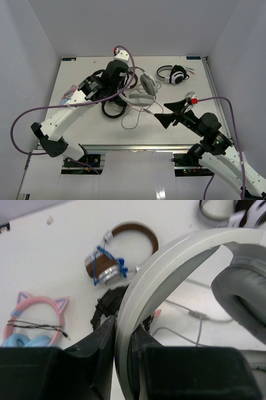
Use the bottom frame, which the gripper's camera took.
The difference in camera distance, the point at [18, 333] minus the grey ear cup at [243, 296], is 324 mm.
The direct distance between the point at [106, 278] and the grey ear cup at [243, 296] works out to 335 mm.
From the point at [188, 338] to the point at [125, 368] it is 371 mm.
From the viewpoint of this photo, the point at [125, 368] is 111 mm away.
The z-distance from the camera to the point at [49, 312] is 505 mm.
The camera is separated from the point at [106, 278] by 432 mm.
